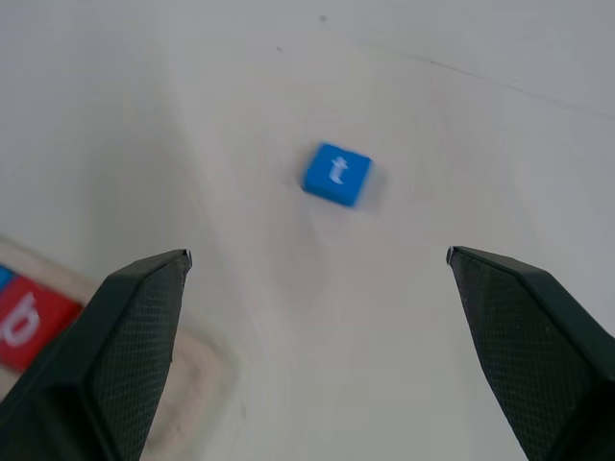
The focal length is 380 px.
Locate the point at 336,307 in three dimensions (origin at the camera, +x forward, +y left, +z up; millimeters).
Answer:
(189, -17, -39)

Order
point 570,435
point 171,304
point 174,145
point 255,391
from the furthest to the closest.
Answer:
point 174,145
point 255,391
point 171,304
point 570,435

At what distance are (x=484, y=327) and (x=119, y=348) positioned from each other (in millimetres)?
75

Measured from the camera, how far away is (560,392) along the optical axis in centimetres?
6.2

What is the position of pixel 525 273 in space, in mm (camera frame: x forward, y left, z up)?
(75, -44, -9)

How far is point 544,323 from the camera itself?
0.065 m

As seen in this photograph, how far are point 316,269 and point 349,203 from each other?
4.3 centimetres

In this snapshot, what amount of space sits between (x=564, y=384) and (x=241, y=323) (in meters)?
0.145

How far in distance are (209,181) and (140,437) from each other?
176 millimetres

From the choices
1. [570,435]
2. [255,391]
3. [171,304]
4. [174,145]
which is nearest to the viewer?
[570,435]

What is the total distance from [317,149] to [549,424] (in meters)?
0.199

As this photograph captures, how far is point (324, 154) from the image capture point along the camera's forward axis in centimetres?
22.7

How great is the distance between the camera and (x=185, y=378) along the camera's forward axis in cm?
17.2

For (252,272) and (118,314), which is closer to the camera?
(118,314)

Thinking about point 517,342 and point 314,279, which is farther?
point 314,279

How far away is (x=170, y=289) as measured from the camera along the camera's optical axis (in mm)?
90

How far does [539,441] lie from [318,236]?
0.152 m

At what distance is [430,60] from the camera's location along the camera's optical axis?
0.293 m

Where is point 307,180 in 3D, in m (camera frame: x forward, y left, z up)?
(0.219, -0.003, 0.029)

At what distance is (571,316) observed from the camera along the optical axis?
6.4cm

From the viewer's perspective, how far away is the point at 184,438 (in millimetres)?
161

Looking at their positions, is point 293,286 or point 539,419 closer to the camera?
point 539,419

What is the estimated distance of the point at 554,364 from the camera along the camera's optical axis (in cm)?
6.3
